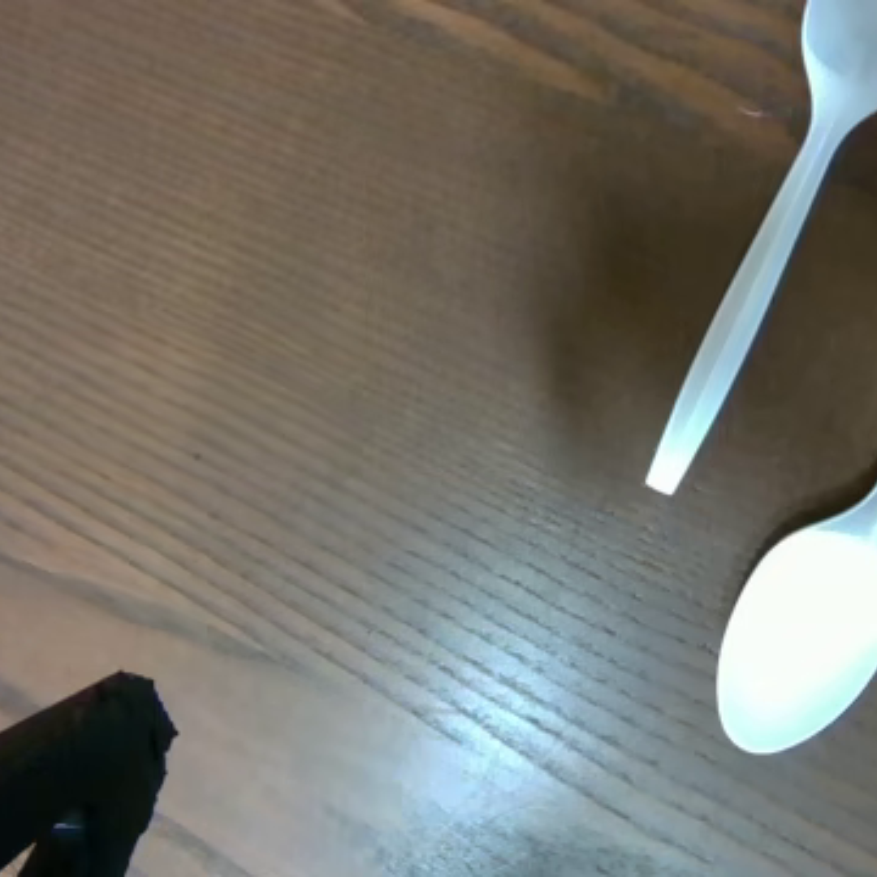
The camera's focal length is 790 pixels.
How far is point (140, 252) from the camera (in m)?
0.24
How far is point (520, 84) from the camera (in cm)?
21.6
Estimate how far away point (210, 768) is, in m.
0.24
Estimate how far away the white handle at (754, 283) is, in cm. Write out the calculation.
Physical size ≈ 10.3 cm
Opposite edges: (657, 487), (832, 123)
Size in pixels = √((832 - 657)² + (487 - 123)²) = 404 px
Distance from the camera = focal length × physical size / size in pixels = 790 × 10.3 / 404 = 20.1 cm
